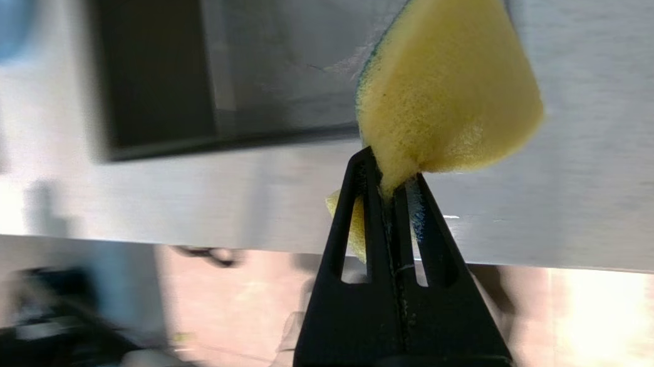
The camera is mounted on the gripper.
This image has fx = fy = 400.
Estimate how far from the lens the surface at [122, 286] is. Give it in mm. 2224 mm
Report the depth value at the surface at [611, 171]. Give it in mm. 241 mm
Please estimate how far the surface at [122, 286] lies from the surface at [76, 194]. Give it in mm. 1889 mm
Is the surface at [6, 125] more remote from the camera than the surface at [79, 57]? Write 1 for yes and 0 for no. 1
